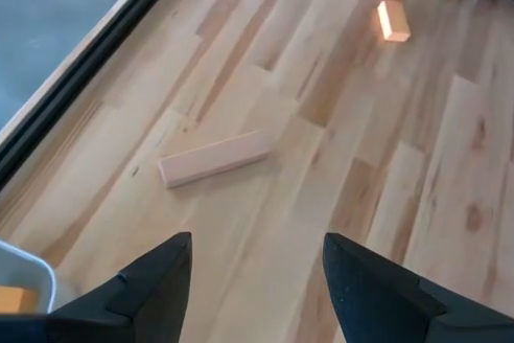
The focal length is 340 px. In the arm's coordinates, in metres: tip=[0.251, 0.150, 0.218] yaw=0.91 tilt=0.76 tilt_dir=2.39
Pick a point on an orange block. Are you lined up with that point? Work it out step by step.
Orange block: at (5, 300)
Where the gripper would land if it went straight down: (223, 307)
Offset right in the image ≈ -0.182 m
Offset up in the image ≈ 0.000 m
Image right, in the arm's axes = (cos(yaw), sin(yaw)) = (cos(0.91), sin(0.91)) = (0.614, 0.790)
Image up, in the arm's axes = (-sin(yaw), cos(yaw)) = (-0.790, 0.614)
Move = offset right × image right + offset up × image up = -0.182 × (0.614, 0.790) + 0.000 × (-0.790, 0.614) = (-0.112, -0.144) m
New position = tip + move = (0.251, 0.150) + (-0.112, -0.144) = (0.139, 0.006) m
Distance to move = √((-0.112)² + (-0.144)²) = 0.182 m
Lined up (within 0.02 m)? 0.182 ≥ 0.02, so no
